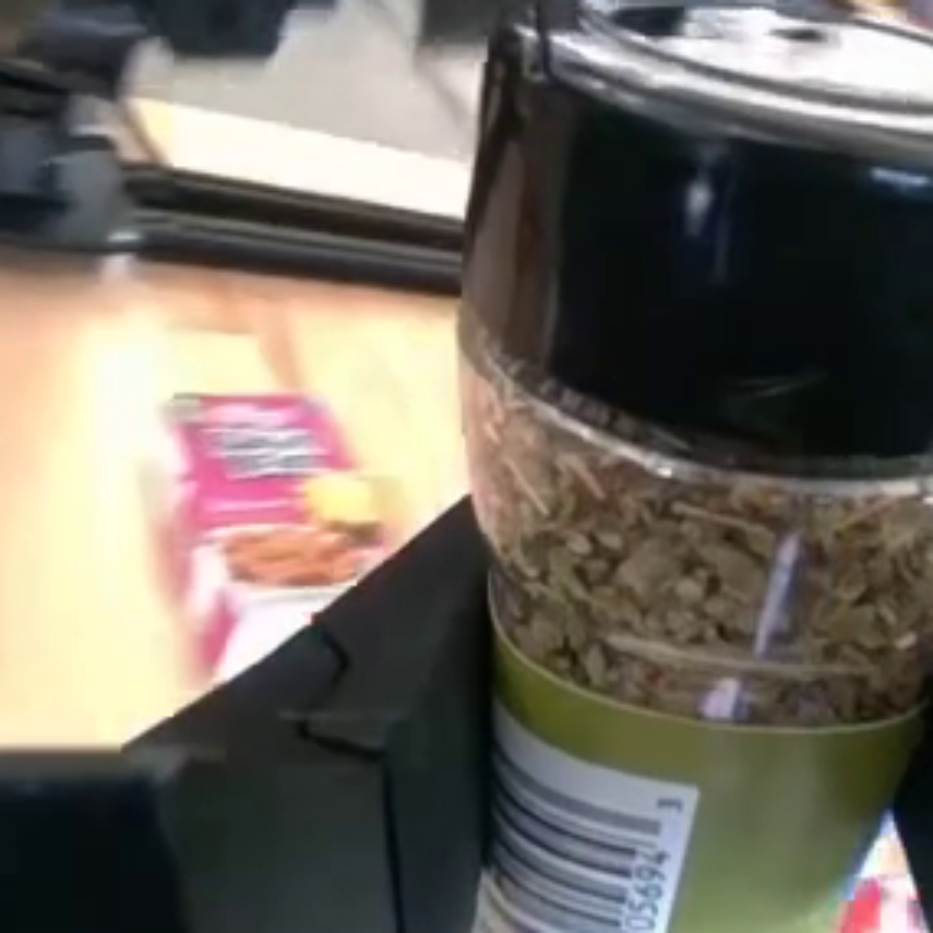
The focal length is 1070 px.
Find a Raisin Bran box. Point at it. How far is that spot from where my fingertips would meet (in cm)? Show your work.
Where the fingertips would meet: at (690, 538), depth ≈ 10.9 cm
Raisin Bran box: at (270, 495), depth ≈ 43.5 cm
Ahead = object depth - fingertip depth = 43.5 - 10.9 = 32.6 cm
Right of the fingertips ≈ -14.0 cm
Down from the fingertips ≈ 3.8 cm
Total distance = sqrt(ahead^2 + right^2 + down^2) = sqrt(32.6^2 + (-14.0)^2 + 3.8^2) = 35.7 cm
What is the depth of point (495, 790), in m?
0.086
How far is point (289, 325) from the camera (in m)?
0.602
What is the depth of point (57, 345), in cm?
50.6
